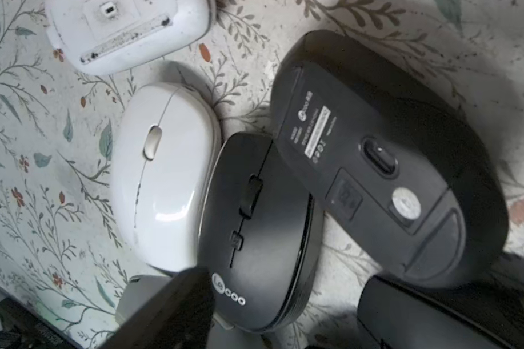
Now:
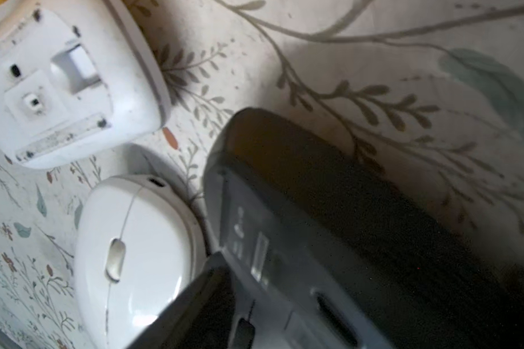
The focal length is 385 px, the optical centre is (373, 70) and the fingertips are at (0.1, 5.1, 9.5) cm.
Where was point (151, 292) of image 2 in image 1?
[174, 176]
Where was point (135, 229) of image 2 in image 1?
[170, 119]
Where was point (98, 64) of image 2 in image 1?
out of view
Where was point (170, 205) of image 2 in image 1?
[200, 104]
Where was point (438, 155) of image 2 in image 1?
[403, 44]
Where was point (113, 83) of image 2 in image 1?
out of view
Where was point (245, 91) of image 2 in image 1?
[271, 8]
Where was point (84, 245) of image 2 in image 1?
[122, 137]
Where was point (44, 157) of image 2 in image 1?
[106, 58]
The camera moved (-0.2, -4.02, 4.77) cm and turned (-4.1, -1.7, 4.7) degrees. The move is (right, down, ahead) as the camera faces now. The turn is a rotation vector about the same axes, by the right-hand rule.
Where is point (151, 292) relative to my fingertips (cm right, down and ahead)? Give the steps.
Same point in image 1: (174, 176)
Lens distortion: small
Without the rotation = (174, 176) rotated by (4.1, 1.7, -4.7) degrees = (200, 160)
Disparity in y = 160 − 292 = -132 px
Pixels from centre = 160 − 70 = 90 px
Depth = (focal length × move down − pixels from centre × move ahead) / disparity = (385 × (-4.02) − 90 × 4.77) / (-132) = (-1547.7 − 429.3) / (-132) = -1977 / (-132) = 15.0 cm
Right of the camera ≈ -8.6 cm
Down from the camera ≈ 8.1 cm
From the fingertips = (right, down, depth) − fingertips = (-8.6, 8.1, 15.0) − (0.1, 5.1, 9.5) = (-8.7, 3.0, 5.5) cm
Between the fingers? no
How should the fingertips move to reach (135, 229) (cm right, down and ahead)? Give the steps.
Same point in image 1: (170, 119)
Lens distortion: small
Without the rotation = (170, 119) rotated by (4.1, 1.7, -4.7) degrees = (189, 106)
Disparity in y = 106 − 229 = -123 px
Pixels from centre = 106 − 70 = 36 px
Depth = (focal length × move down − pixels from centre × move ahead) / disparity = (385 × (-4.02) − 36 × 4.77) / (-123) = (-1547.7 − 171.72) / (-123) = -1719.42 / (-123) = 14.0 cm
Right of the camera ≈ -8.7 cm
Down from the camera ≈ 5.4 cm
From the fingertips = (right, down, depth) − fingertips = (-8.7, 5.4, 14.0) − (0.1, 5.1, 9.5) = (-8.8, 0.3, 4.5) cm
Between the fingers? no
